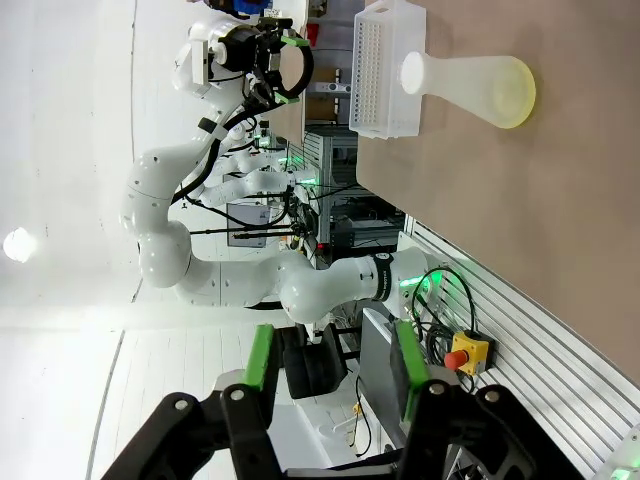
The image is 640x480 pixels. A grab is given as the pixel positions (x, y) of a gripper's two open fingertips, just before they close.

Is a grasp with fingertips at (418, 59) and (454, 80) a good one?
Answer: Yes

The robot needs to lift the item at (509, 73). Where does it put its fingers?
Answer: [[428, 101], [444, 56]]

